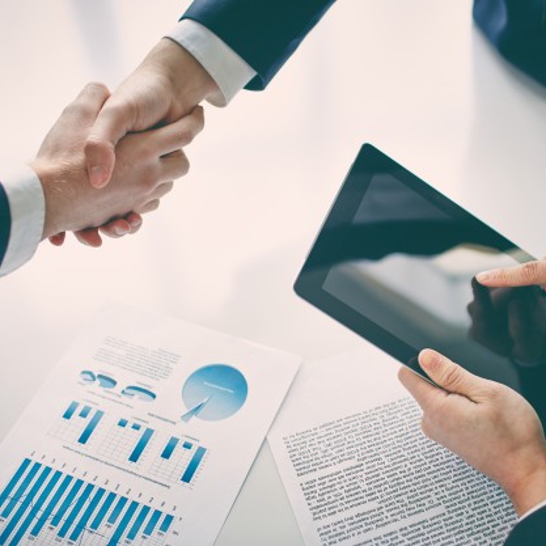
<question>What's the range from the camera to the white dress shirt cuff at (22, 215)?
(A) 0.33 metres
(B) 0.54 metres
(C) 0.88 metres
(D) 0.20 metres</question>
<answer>B</answer>
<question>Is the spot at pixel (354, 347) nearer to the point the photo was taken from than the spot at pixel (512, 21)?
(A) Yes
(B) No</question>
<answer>A</answer>
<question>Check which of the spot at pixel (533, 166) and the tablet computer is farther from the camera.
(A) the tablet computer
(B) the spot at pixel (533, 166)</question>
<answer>B</answer>
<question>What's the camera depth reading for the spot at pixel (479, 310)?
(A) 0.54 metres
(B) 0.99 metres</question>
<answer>A</answer>
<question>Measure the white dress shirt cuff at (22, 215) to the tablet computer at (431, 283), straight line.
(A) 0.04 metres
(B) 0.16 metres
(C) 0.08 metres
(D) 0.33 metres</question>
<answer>D</answer>
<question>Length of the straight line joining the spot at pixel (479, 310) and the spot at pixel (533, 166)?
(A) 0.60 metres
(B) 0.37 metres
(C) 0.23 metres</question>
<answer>C</answer>
